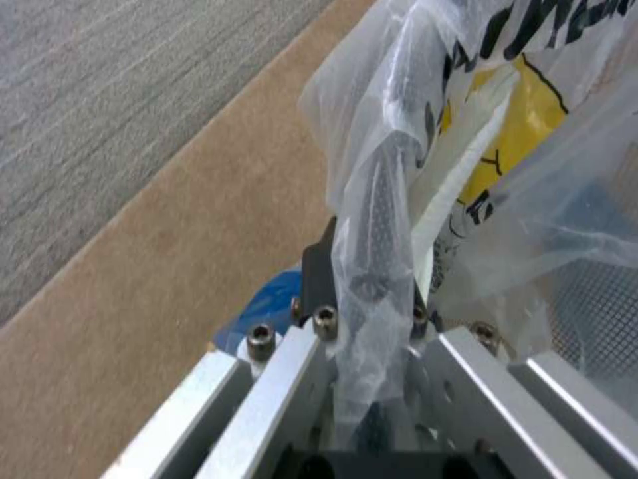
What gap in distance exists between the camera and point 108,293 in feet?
1.351

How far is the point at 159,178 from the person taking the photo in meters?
0.489

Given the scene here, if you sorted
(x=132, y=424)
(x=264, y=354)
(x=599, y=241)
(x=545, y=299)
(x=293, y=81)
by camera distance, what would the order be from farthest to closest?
(x=293, y=81) → (x=132, y=424) → (x=545, y=299) → (x=599, y=241) → (x=264, y=354)

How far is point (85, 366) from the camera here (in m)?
0.376

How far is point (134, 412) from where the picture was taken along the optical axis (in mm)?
369

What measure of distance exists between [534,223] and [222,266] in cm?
37.5

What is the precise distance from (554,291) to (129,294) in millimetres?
450

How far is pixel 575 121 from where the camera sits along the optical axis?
152mm

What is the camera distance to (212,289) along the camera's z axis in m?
0.442

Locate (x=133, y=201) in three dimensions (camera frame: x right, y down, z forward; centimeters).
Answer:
(-26.8, -4.5, 46.6)

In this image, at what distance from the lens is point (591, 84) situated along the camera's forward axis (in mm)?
140

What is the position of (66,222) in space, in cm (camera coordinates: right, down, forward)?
(-34.5, -2.1, 44.0)

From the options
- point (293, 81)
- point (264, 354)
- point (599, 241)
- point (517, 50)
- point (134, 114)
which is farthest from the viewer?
point (293, 81)

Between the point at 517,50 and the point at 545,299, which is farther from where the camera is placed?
the point at 545,299

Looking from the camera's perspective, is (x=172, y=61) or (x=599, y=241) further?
(x=172, y=61)

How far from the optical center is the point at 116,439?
0.356 m

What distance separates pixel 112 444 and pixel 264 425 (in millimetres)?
386

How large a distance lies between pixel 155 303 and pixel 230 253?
0.110 metres

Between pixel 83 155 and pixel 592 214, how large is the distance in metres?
0.597

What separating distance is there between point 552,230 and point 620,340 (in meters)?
0.057

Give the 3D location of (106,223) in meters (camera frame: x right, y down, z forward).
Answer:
(-0.298, -0.020, 0.450)

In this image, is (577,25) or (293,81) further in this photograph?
(293,81)

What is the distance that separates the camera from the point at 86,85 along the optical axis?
20.91 inches
